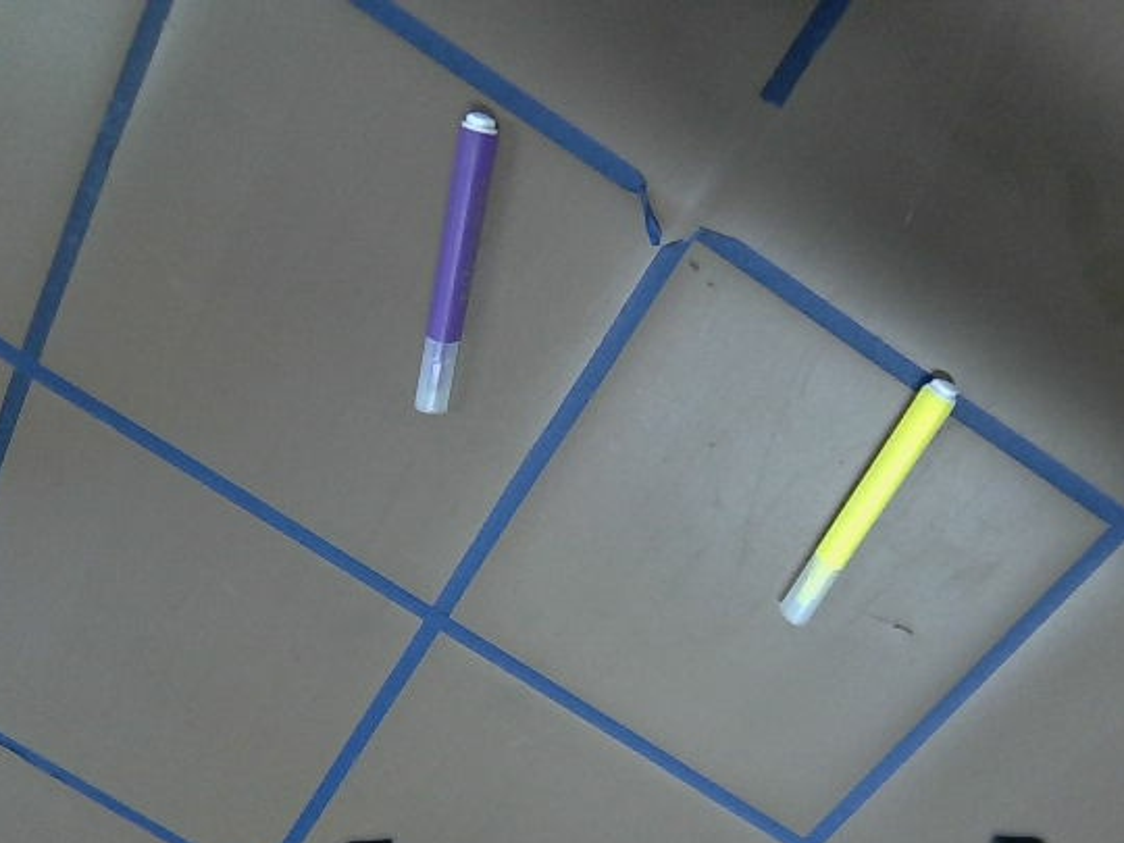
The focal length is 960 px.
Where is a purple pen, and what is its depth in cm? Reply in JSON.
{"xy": [475, 155], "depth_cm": 40.4}
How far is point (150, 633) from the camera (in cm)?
53.0
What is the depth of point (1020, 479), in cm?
43.4
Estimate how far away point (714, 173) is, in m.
0.402
